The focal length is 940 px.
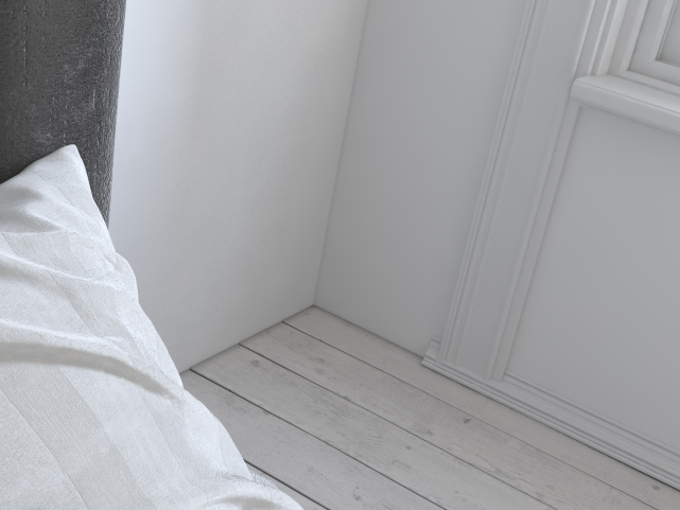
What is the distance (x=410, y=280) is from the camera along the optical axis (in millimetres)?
2390

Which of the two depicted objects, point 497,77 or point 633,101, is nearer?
point 633,101

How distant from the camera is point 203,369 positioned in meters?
2.21

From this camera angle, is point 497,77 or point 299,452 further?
point 497,77

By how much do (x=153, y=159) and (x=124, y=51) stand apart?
0.78 feet

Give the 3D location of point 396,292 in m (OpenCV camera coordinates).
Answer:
(0.15, 0.10, 2.43)

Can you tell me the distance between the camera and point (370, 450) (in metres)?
2.03

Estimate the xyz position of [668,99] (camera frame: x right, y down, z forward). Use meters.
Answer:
(0.68, -0.33, 1.91)

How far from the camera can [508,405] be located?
2276 millimetres

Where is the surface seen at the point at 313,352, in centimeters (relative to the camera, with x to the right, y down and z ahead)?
(-6, 24, 236)

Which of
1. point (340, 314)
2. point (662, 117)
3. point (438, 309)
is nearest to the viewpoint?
point (662, 117)

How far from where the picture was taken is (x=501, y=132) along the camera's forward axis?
2114 millimetres

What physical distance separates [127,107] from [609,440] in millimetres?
1302

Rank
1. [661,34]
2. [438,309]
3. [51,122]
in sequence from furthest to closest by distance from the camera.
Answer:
[438,309] > [661,34] > [51,122]

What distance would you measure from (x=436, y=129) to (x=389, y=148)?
5.6 inches

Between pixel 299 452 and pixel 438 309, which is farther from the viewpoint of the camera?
pixel 438 309

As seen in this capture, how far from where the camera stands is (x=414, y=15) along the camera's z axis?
2.19 m

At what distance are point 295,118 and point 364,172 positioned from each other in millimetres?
281

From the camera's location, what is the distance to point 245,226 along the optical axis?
218cm

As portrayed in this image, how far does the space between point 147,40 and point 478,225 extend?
89cm

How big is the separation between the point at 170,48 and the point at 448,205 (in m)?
0.81

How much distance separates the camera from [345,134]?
2.39 m

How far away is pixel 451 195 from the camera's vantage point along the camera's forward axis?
7.41 ft
